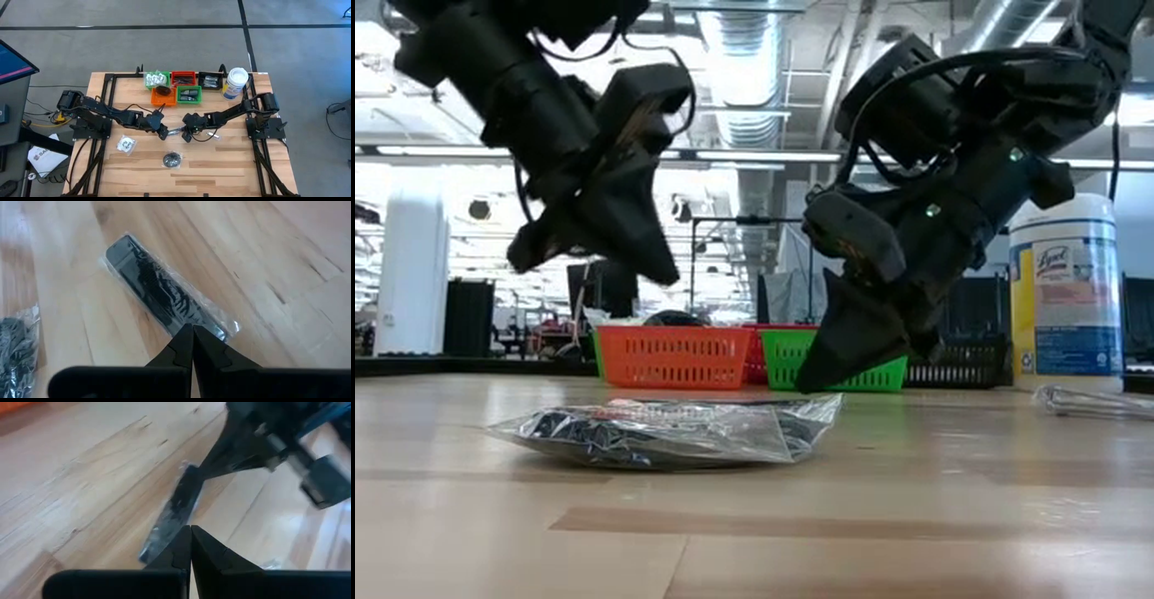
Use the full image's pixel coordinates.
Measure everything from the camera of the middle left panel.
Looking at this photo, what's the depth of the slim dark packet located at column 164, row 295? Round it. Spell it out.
Thirteen centimetres
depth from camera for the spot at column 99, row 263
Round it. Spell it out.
Seventeen centimetres
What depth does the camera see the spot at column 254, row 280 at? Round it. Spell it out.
Twelve centimetres
